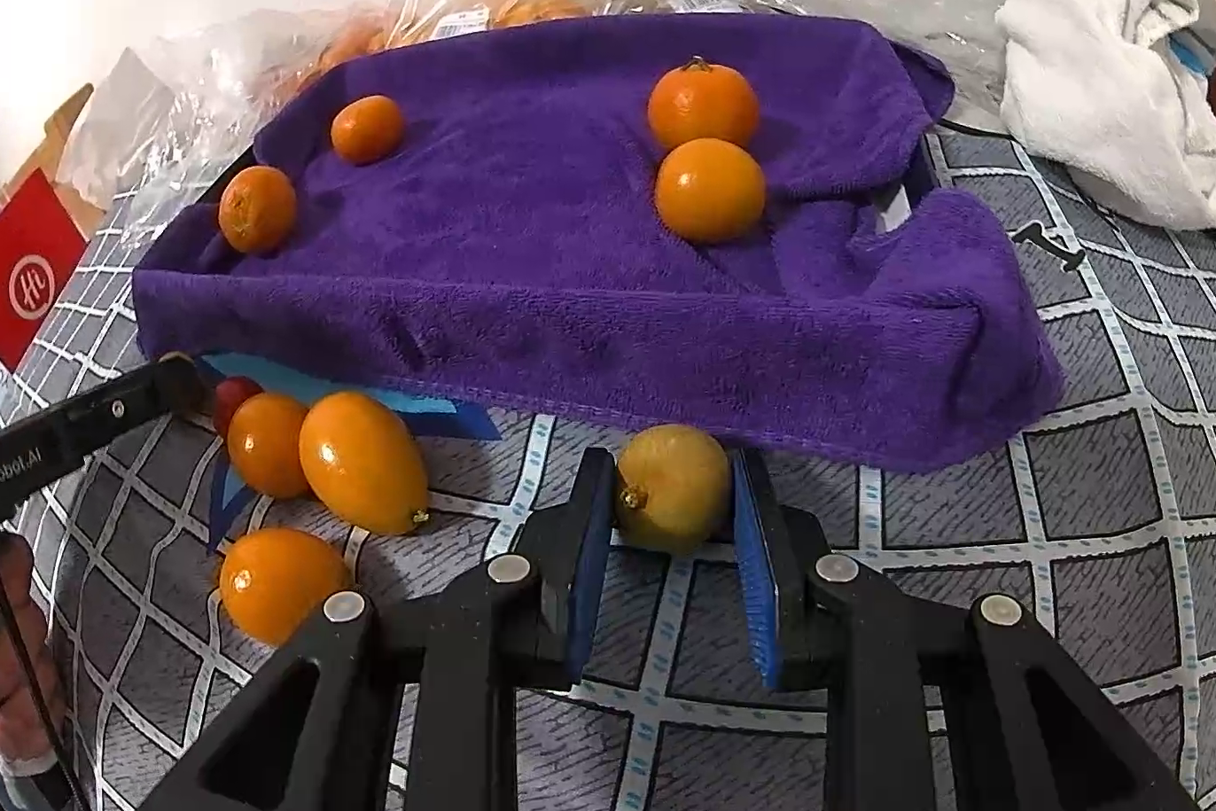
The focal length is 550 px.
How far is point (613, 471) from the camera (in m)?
0.11
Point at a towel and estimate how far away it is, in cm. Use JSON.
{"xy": [501, 261], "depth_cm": 18.1}
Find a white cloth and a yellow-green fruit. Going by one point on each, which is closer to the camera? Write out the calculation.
White cloth: pixel (1071, 89), depth ≈ 16.9 cm
Yellow-green fruit: pixel (673, 497), depth ≈ 10.2 cm
Depths: 10.2 < 16.9
Closer: yellow-green fruit
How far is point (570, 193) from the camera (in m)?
0.20
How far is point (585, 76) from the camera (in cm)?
26.7
